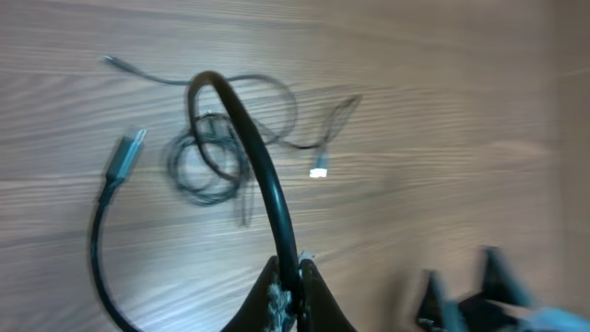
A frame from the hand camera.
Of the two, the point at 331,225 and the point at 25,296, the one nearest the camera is the point at 25,296.
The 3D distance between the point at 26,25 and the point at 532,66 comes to 98 cm.
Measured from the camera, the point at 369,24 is 54 cm away.
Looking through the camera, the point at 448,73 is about 62 cm away.
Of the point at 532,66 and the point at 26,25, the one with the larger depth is the point at 532,66.
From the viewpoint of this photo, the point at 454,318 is 34 cm away.
